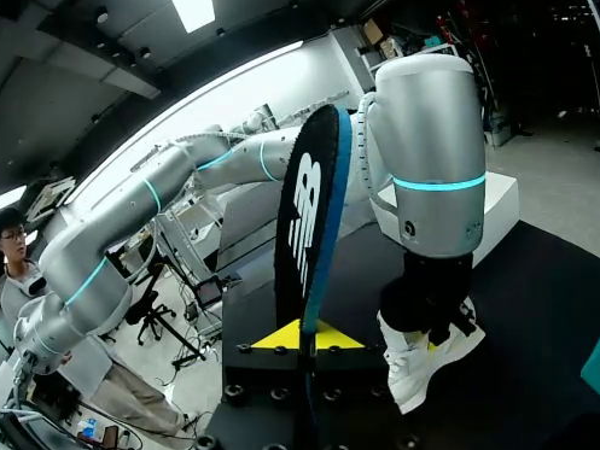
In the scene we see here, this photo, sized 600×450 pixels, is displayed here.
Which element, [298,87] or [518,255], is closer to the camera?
[518,255]

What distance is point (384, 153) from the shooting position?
225 millimetres

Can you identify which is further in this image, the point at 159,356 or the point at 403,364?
the point at 159,356

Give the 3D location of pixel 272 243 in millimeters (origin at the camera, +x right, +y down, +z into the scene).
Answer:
(-140, 91, 1277)

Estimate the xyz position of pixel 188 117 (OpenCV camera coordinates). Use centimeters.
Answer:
(-206.3, -198.2, 407.6)

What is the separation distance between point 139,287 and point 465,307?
2242 mm

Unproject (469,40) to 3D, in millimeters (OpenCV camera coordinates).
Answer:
(2040, -2291, 1956)

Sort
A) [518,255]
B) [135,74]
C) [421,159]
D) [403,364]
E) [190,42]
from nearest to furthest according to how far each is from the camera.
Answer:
1. [421,159]
2. [403,364]
3. [518,255]
4. [135,74]
5. [190,42]

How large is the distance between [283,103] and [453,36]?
3174 mm

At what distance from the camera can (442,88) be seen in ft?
0.516

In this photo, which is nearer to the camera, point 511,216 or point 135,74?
point 511,216

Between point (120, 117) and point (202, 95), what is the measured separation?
1.741 meters

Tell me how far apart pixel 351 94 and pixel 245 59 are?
2.198m

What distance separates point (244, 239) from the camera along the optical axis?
147.2 centimetres

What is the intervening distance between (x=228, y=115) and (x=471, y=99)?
4.724 meters

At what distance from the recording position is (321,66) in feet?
14.018

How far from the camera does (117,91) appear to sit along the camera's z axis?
123.83 inches

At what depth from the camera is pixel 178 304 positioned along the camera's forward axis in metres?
2.896

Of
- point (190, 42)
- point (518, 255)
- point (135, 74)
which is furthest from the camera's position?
point (190, 42)

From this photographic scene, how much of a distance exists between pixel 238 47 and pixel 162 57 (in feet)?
4.705

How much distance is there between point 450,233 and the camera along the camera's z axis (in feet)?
0.662

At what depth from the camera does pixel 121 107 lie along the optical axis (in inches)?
142.66

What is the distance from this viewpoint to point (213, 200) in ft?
13.884
